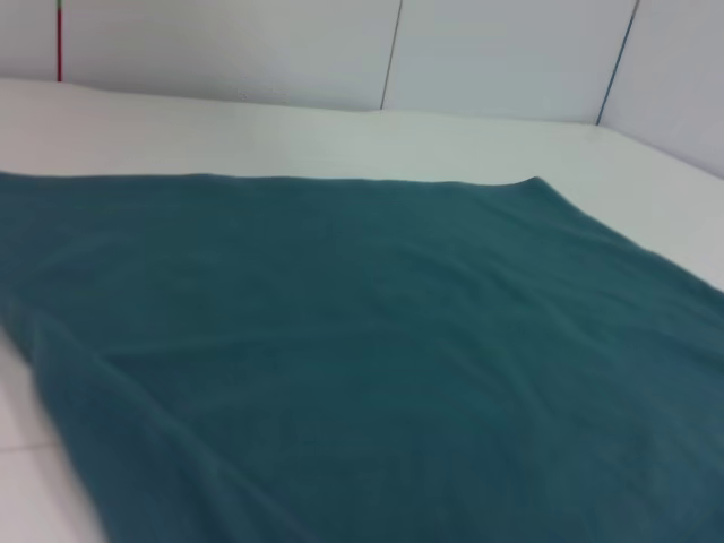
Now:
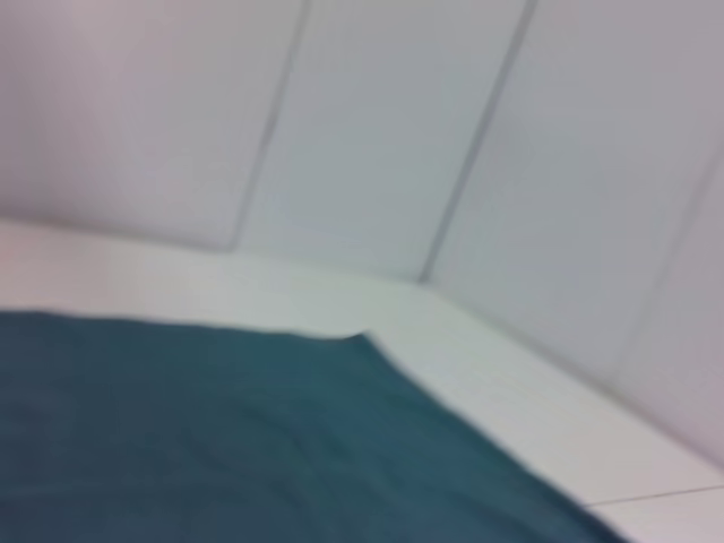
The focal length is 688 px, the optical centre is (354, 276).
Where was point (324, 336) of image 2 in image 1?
[490, 186]
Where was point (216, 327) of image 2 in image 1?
[374, 183]
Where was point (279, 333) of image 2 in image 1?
[441, 185]
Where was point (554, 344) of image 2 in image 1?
out of view
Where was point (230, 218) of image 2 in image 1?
[378, 72]
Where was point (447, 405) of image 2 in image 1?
[639, 248]
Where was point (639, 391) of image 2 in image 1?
out of view
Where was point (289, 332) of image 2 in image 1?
[451, 183]
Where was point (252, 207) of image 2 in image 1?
[401, 56]
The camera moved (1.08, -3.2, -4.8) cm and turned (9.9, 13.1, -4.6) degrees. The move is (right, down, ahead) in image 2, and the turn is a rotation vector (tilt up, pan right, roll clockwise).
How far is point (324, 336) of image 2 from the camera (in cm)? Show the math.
Match in image 1: (490, 186)
Lens distortion: small
With the camera's turn undone = (490, 186) rotated by (-9.9, -13.1, 4.6) degrees = (332, 311)
Disparity in y = 311 − 336 = -25 px
Pixels from centre = 311 − 276 = 35 px
Depth = (focal length × move down − pixels from centre × move ahead) / disparity = (688 × (-3.2) − 35 × (-4.8)) / (-25) = (-2201.6 − (-168)) / (-25) = -2033.6 / (-25) = 81.3 cm
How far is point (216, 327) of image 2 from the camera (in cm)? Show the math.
Match in image 1: (374, 183)
Lens distortion: small
With the camera's turn undone = (374, 183) rotated by (-9.9, -13.1, 4.6) degrees = (218, 298)
Disparity in y = 298 − 327 = -29 px
Pixels from centre = 298 − 276 = 22 px
Depth = (focal length × move down − pixels from centre × move ahead) / disparity = (688 × (-3.2) − 22 × (-4.8)) / (-29) = (-2201.6 − (-105.6)) / (-29) = -2096 / (-29) = 72.3 cm
